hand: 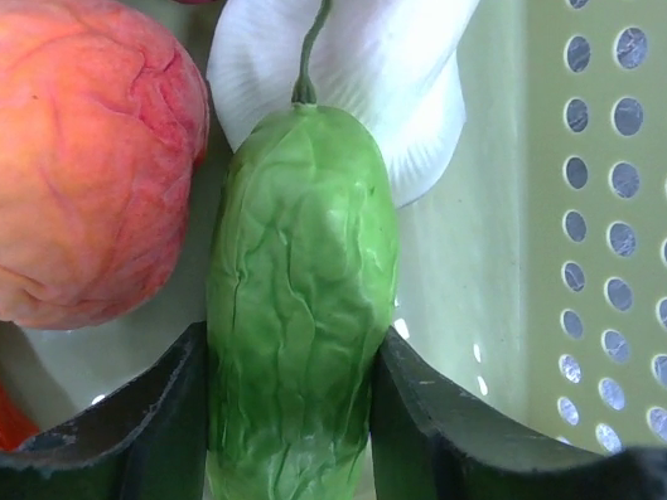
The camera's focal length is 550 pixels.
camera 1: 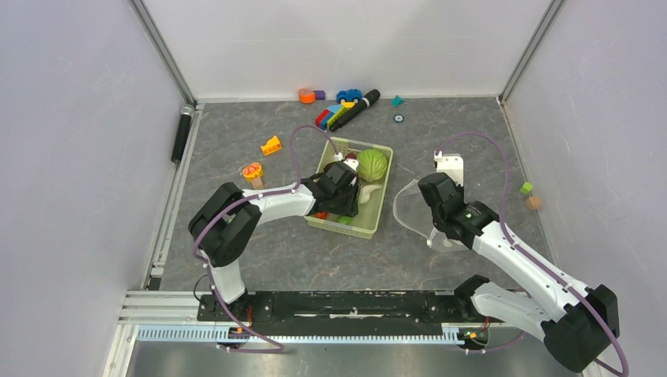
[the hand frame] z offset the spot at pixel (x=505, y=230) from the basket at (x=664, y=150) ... 48 millimetres
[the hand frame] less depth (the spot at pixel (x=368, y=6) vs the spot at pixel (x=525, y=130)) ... the spot at pixel (x=368, y=6)
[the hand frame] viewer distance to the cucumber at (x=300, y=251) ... 102 millimetres
